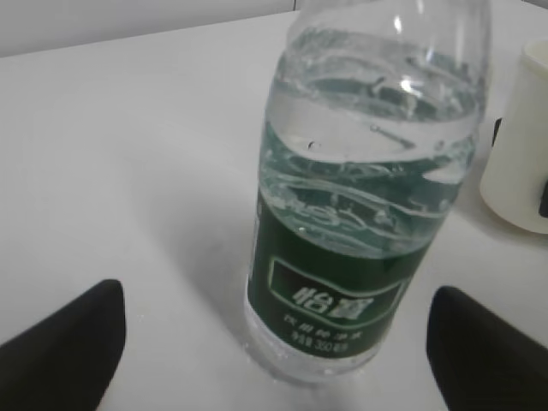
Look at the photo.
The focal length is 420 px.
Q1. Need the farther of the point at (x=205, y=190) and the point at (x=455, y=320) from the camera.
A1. The point at (x=205, y=190).

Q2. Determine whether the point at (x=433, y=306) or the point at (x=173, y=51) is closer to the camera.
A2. The point at (x=433, y=306).

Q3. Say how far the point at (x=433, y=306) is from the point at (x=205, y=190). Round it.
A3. 14 cm.

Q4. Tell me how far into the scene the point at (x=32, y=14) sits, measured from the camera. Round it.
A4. 34 cm.

